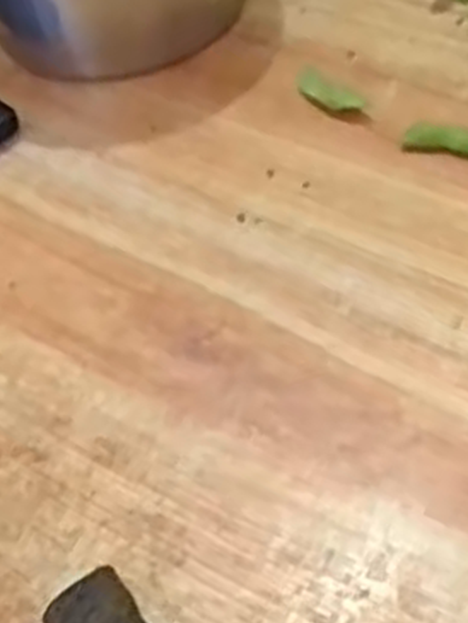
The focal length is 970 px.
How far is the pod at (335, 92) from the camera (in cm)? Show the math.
Endpoints: (297, 74), (363, 110)
Actual size ≈ 3.4 cm
Size in pixels = √((363 − 297)² + (110 − 74)²) = 75 px
Depth = focal length × actual size ÷ size in pixels = 970 × 3.4 ÷ 75 = 44.0 cm
